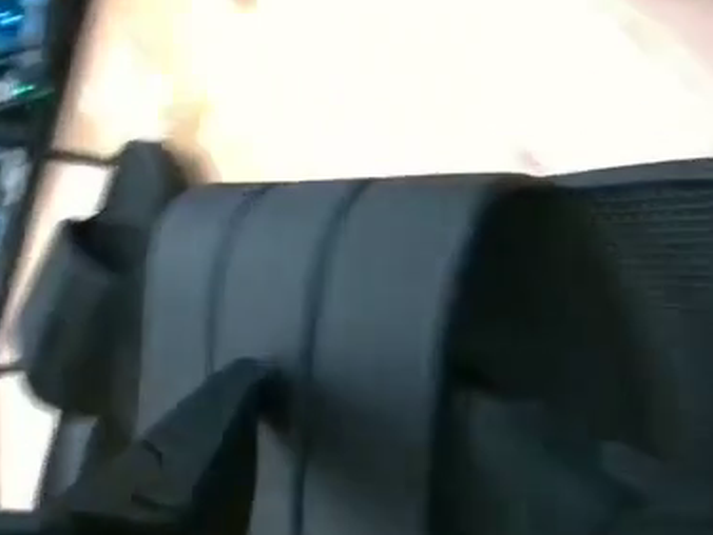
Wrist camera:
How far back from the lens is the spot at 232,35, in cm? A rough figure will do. About 28 cm
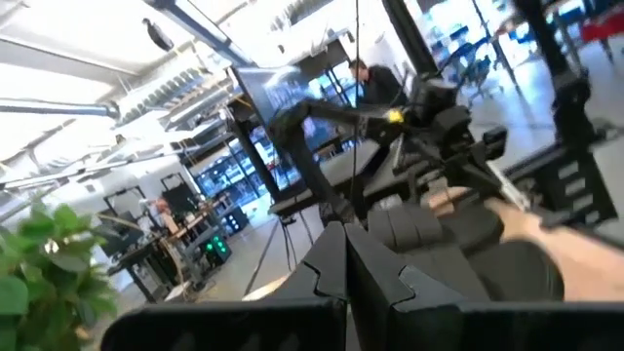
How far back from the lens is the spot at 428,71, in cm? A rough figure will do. About 69 cm
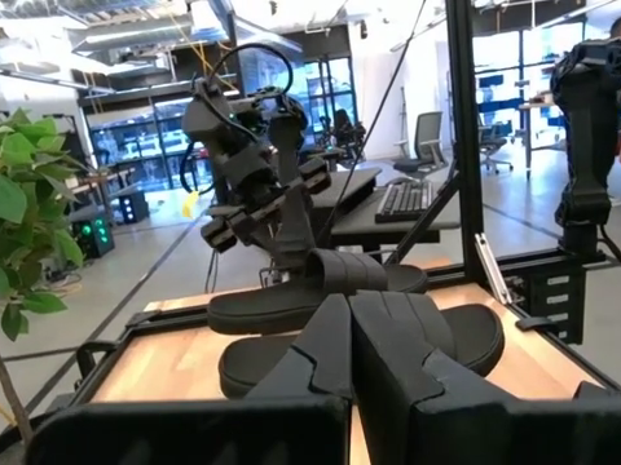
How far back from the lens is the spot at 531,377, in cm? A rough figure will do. About 57 cm
